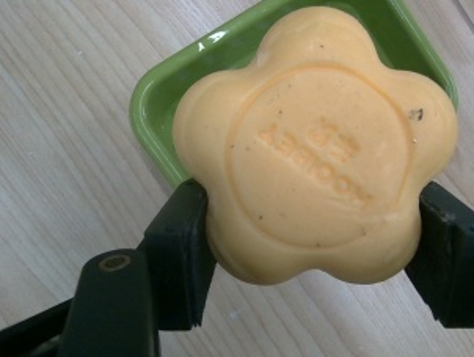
3 centimeters wide hole, the soap bar pass or not
Answer:
no
